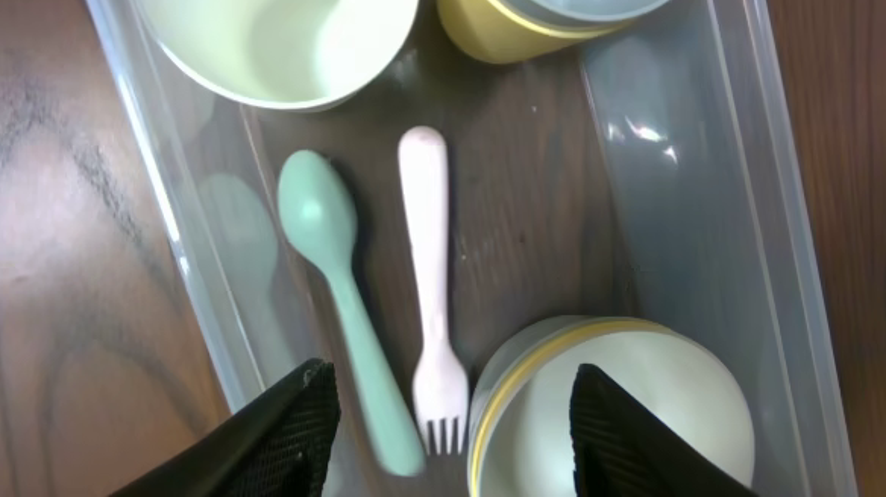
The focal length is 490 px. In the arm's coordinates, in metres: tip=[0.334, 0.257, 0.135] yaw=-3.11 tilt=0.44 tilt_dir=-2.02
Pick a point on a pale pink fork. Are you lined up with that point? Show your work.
Pale pink fork: at (440, 382)
Going straight down, the gripper lands at: (385, 283)
Offset right in the image: about 0.026 m
Offset up in the image: about -0.047 m
Image right, in the arm's axes = (cos(yaw), sin(yaw)) = (cos(-3.11), sin(-3.11)) = (-1.000, -0.032)
Image up, in the arm's axes = (-sin(yaw), cos(yaw)) = (0.032, -1.000)
Move = offset right * image right + offset up * image up = 0.026 * (-1.000, -0.032) + (-0.047) * (0.032, -1.000) = (-0.028, 0.046) m
Goal = tip + move = (0.334, 0.257) + (-0.028, 0.046) = (0.306, 0.303) m
Length of the move = sqrt((-0.028)^2 + 0.046^2) = 0.054 m
Lined up (within 0.02 m)? 0.054 >= 0.02, so no
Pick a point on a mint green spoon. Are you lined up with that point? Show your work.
Mint green spoon: at (319, 218)
Going straight down, the gripper lands at: (385, 283)
Offset right in the image: about -0.029 m
Offset up in the image: about 0.032 m
Image right, in the arm's axes = (cos(yaw), sin(yaw)) = (cos(-3.11), sin(-3.11)) = (-1.000, -0.032)
Image up, in the arm's axes = (-sin(yaw), cos(yaw)) = (0.032, -1.000)
Move = offset right * image right + offset up * image up = -0.029 * (-1.000, -0.032) + 0.032 * (0.032, -1.000) = (0.030, -0.031) m
Goal = tip + move = (0.334, 0.257) + (0.030, -0.031) = (0.364, 0.226) m
Length of the move = sqrt(0.030^2 + (-0.031)^2) = 0.043 m
Lined up (within 0.02 m)? 0.043 >= 0.02, so no
